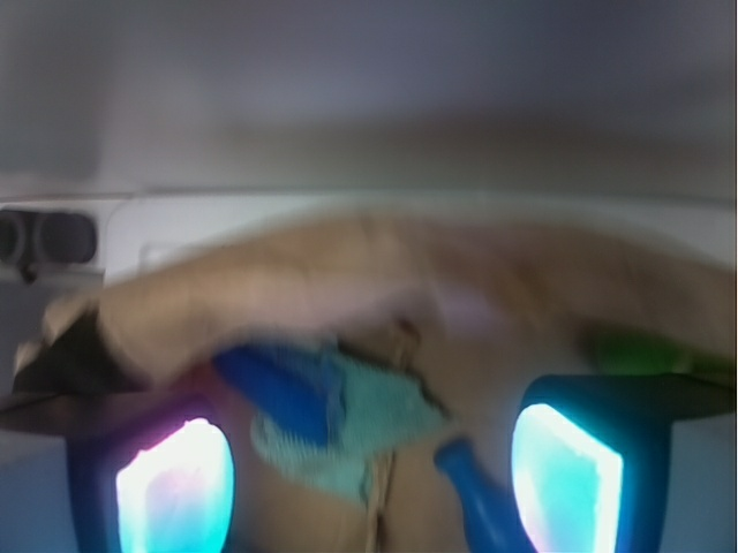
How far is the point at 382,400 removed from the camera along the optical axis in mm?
164

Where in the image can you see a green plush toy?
(633,350)
